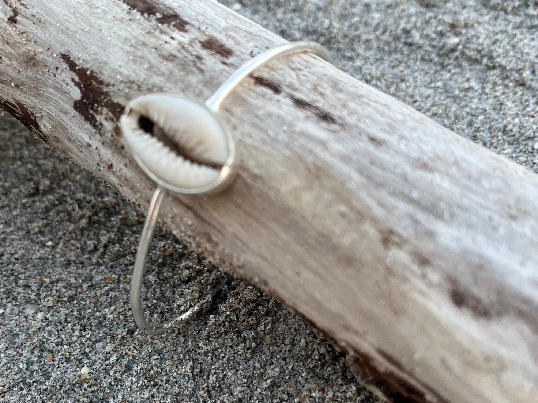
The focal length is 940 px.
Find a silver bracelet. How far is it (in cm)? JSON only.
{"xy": [187, 154], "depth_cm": 16.2}
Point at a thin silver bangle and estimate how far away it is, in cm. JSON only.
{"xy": [175, 187], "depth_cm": 16.0}
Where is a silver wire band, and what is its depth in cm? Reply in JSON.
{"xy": [161, 192], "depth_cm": 16.5}
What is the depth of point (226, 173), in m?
0.16
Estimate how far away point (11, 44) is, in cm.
18.7
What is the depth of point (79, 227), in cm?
21.8
